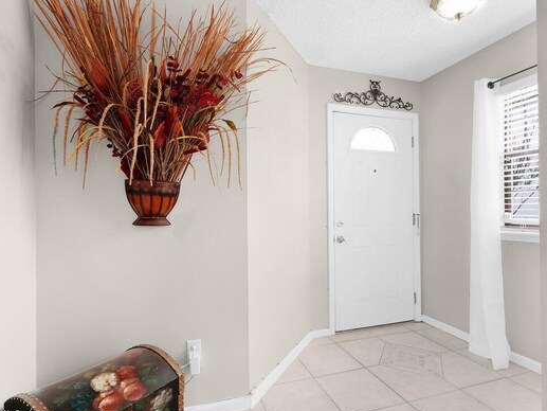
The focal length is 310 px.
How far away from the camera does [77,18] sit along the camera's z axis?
3.92ft

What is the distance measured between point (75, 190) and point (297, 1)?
1718 millimetres

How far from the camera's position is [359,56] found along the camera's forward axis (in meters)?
2.66

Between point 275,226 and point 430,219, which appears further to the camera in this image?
point 430,219

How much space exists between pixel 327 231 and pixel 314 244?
0.18 metres

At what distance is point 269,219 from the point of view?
2.02 metres

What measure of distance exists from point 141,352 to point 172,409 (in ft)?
0.90

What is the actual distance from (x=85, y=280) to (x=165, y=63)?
1.09 meters

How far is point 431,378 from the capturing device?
2060 mm

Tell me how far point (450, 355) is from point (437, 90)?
235 centimetres

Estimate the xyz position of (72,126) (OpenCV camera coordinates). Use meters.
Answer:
(-0.98, -0.38, 1.46)

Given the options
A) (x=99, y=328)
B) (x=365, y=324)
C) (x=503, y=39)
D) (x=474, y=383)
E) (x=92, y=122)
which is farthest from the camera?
(x=365, y=324)

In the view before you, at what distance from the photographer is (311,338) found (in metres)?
2.70

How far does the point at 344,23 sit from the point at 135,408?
252 cm

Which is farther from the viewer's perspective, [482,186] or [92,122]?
[482,186]

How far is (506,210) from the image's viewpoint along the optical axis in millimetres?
2376

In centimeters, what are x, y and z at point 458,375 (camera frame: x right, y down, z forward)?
(127, 116, 210)

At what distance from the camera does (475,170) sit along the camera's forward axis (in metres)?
2.35

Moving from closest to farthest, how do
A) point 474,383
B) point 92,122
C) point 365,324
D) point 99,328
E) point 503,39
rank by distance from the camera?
point 92,122
point 99,328
point 474,383
point 503,39
point 365,324

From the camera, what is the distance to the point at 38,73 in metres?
1.43

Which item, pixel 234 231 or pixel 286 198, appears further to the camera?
pixel 286 198

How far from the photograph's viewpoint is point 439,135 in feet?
9.62

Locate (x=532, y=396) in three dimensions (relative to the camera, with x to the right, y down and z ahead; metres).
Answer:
(1.56, 1.15, 1.85)
